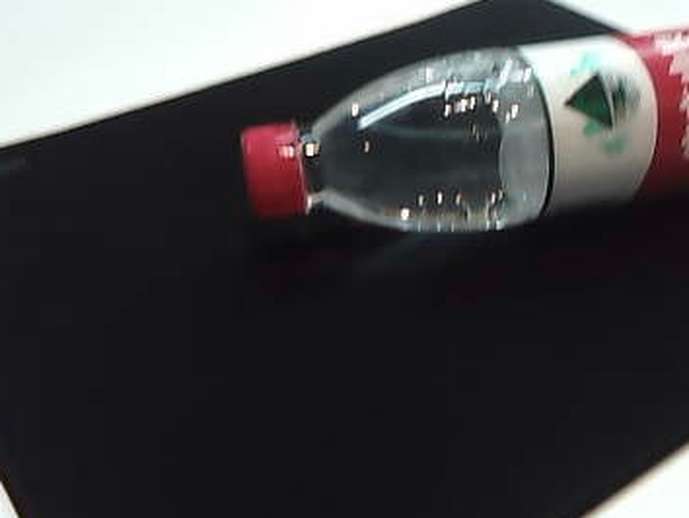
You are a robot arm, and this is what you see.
Operator: Please report the distance between the lens and point (x=298, y=8). Use cm. No need to be exact. Return JSON.
Robot: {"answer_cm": 50}
Operator: please estimate depth for point (x=433, y=123)
Use cm. No need to be exact. Return JSON.
Robot: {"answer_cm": 28}
Operator: Is the distance from the camera to point (x=602, y=10) smaller than the distance from the camera to point (x=590, y=370)? Return JSON.
Robot: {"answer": false}
Operator: How far off is point (x=460, y=382) from whoever took this picture, in cm? No need to be exact. Return JSON.
Robot: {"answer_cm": 26}
